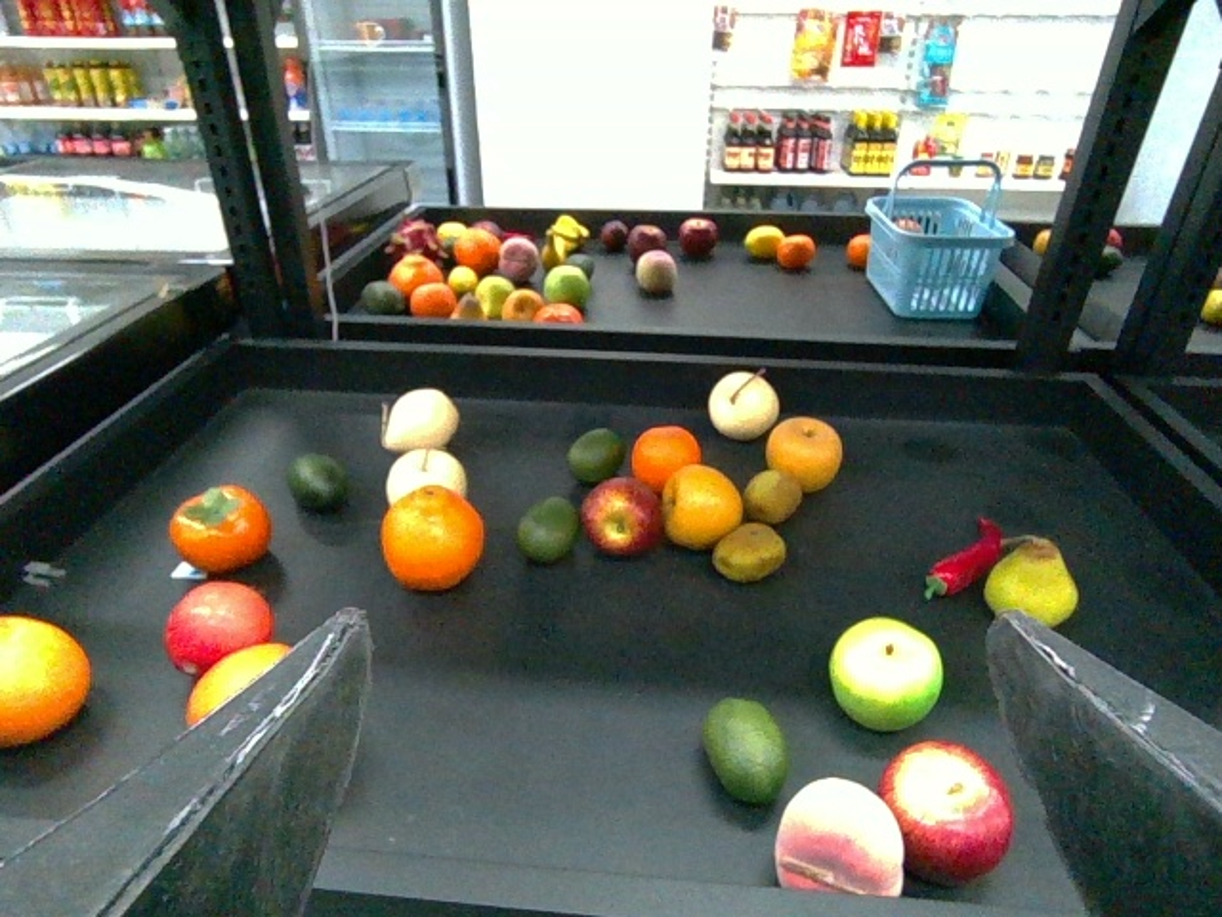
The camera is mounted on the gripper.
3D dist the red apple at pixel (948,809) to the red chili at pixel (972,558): 33 cm
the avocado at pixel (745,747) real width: 6 cm
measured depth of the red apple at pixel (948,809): 47 cm
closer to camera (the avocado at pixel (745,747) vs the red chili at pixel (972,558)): The avocado
